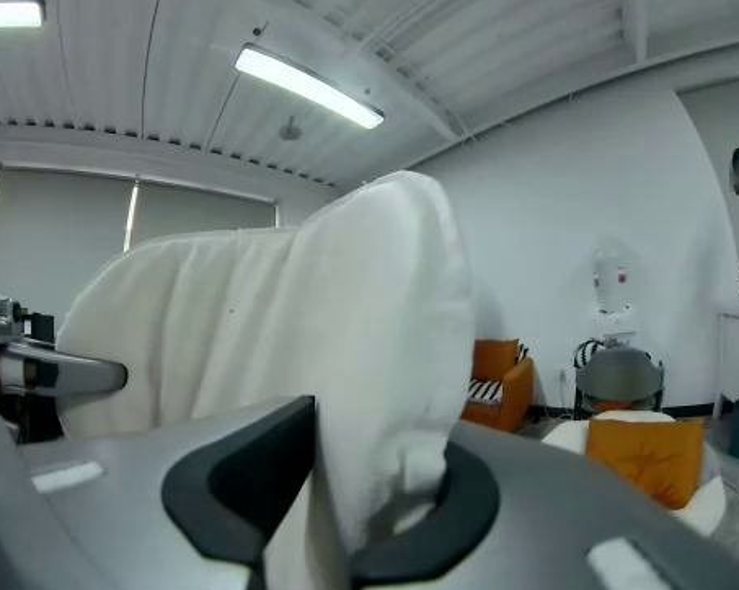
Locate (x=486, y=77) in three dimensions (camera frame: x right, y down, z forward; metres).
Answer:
(1.064, -1.813, 1.591)

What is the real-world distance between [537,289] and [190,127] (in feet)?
11.62

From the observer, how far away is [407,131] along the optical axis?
2.33 m

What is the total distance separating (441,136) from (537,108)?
1.01 metres

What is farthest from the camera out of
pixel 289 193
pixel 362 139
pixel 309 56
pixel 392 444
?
pixel 289 193

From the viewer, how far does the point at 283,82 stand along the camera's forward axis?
119.1 centimetres

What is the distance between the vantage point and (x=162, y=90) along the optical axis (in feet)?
3.96

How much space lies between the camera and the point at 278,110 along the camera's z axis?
180.6cm

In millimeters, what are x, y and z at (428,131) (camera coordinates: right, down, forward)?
(672, -1741, 2337)

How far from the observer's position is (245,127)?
194.4 cm

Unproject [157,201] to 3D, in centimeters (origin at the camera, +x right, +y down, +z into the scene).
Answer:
(-230.9, -102.2, 201.3)

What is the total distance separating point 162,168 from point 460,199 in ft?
10.60

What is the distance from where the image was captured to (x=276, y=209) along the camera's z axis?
9.687 ft

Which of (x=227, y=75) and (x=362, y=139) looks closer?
(x=227, y=75)

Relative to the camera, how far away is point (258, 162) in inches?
101.68

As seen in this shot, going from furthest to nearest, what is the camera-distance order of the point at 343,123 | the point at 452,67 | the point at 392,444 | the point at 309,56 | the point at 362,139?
the point at 362,139 → the point at 343,123 → the point at 452,67 → the point at 309,56 → the point at 392,444

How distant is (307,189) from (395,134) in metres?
1.43

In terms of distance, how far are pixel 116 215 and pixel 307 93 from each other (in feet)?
7.72

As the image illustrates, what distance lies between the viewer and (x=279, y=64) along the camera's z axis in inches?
41.41

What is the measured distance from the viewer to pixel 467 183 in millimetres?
2335

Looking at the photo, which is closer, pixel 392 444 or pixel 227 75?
pixel 392 444

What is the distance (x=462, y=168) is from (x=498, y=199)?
0.53 meters

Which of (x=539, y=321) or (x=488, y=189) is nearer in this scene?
(x=539, y=321)
